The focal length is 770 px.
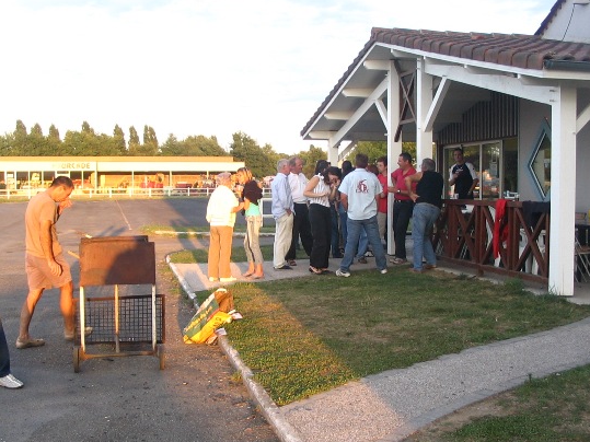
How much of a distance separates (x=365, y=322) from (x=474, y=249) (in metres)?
3.99

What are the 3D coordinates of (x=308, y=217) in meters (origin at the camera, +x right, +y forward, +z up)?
(0.25, 14.39, 0.07)

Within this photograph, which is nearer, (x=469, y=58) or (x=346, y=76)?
(x=469, y=58)

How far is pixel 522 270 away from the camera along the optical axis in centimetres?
1109

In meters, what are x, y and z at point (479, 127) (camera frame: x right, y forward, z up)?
(3.80, 15.91, 1.92)

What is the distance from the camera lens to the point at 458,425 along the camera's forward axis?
17.2ft

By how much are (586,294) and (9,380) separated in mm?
7042

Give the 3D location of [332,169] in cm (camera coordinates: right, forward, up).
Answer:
(66, 1374, 92)

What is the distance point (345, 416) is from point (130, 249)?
9.06 ft

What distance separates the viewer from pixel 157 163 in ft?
248

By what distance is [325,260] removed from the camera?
13.0 meters

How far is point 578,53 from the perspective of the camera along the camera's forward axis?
30.9 feet

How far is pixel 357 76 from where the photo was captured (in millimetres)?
15586

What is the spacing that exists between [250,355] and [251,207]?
5.52 m

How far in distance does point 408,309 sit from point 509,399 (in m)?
3.88

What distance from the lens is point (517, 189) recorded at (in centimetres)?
1459

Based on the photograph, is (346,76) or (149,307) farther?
(346,76)

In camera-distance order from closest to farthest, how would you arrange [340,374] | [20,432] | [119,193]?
[20,432], [340,374], [119,193]

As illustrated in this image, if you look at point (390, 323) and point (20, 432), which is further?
point (390, 323)

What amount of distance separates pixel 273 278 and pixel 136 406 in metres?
6.66

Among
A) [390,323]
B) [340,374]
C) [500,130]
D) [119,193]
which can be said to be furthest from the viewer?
[119,193]

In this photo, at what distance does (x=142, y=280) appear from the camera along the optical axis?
7.17 metres

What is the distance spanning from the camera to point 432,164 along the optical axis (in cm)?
1218
